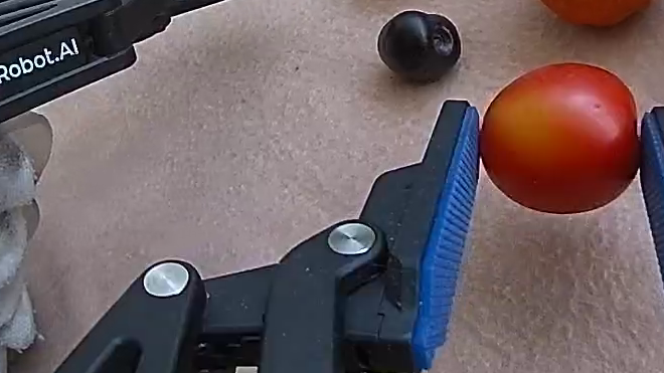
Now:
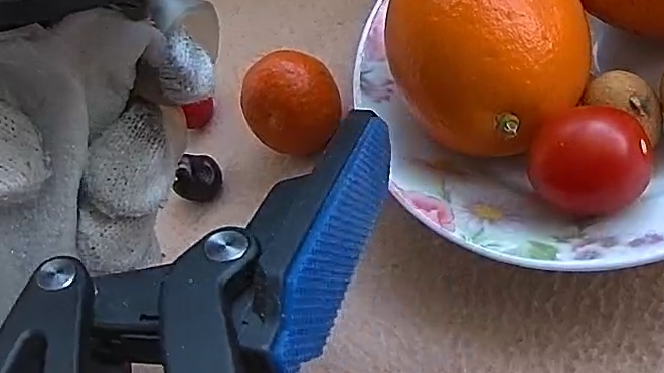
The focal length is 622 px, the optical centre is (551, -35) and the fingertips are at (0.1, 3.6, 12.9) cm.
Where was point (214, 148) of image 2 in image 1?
[449, 8]
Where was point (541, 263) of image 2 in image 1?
out of view
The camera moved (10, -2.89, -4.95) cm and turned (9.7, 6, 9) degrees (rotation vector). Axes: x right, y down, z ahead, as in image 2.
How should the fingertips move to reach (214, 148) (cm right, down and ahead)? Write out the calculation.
Match in image 1: (449, 8)
Lens distortion: too large to triangulate
Depth by eye ≈ 24.2 cm
Right of the camera ≈ -15.2 cm
Down from the camera ≈ 8.3 cm
From the fingertips = (right, down, depth) - fingertips = (-15.2, 8.3, 24.2) - (0.1, 3.6, 12.9) = (-15.3, 4.7, 11.3) cm
Would the fingertips close on that exact spot? no
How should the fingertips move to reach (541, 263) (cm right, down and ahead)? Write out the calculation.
Match in image 1: out of view, so can't triangulate
Depth by eye ≈ 14.2 cm
Right of the camera ≈ -0.3 cm
Down from the camera ≈ 7.4 cm
From the fingertips = (right, down, depth) - fingertips = (-0.3, 7.4, 14.2) - (0.1, 3.6, 12.9) = (-0.4, 3.8, 1.3) cm
Would the fingertips close on that exact spot? no
